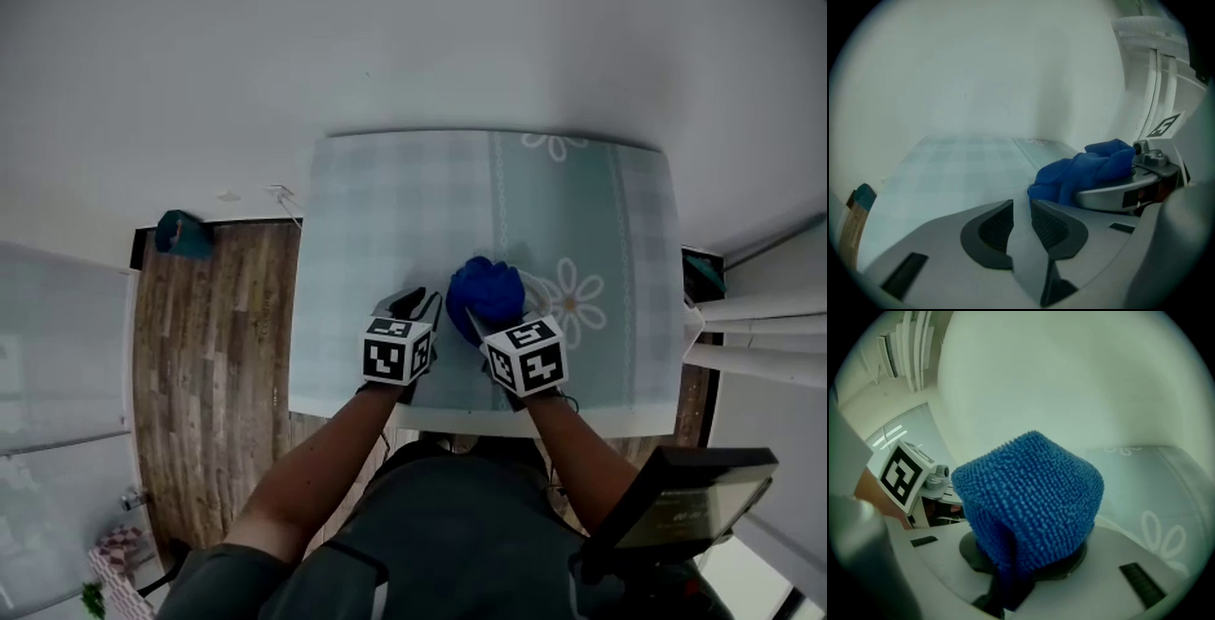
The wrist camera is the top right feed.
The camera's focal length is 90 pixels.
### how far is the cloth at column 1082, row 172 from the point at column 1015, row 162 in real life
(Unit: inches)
7.9 inches

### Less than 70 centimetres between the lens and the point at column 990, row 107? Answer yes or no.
yes

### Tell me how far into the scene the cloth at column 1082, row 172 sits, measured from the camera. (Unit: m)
0.101 metres

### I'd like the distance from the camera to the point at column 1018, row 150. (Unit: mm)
345 millimetres

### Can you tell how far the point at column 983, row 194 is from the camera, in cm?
16.2 centimetres

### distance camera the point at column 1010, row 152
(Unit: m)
0.318 metres

